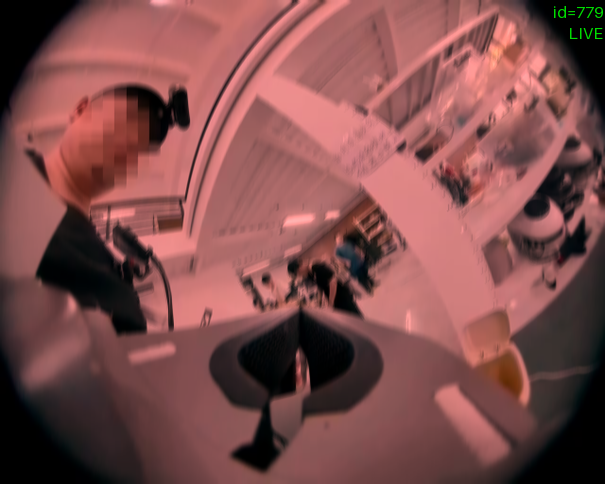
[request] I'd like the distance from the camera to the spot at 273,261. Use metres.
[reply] Roughly 4.75 m.
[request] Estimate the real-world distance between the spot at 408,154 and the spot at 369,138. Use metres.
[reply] Roughly 0.20 m.
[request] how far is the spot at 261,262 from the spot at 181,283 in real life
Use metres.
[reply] Roughly 2.45 m.
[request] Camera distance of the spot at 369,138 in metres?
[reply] Roughly 0.53 m.
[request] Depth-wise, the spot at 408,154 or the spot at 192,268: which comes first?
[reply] The spot at 408,154.
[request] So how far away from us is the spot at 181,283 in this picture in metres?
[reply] Roughly 2.78 m.
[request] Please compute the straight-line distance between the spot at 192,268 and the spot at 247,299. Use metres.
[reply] Roughly 1.74 m.
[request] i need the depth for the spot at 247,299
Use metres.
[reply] Roughly 3.84 m.
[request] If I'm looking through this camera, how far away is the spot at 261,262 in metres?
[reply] Roughly 4.66 m.
